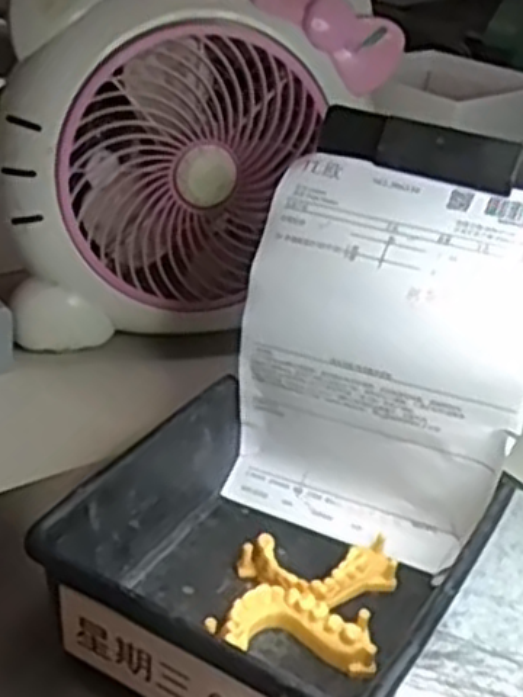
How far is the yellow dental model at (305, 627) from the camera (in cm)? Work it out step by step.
Edge pixels: (204, 621), (375, 661)
True size ≈ 8.0 cm
Apparent size = √((375 - 204)² + (661 - 621)²) = 176 px
Focal length ≈ 960 px
Distance = focal length × true size / apparent size = 960 × 8.0 / 176 = 43.6 cm
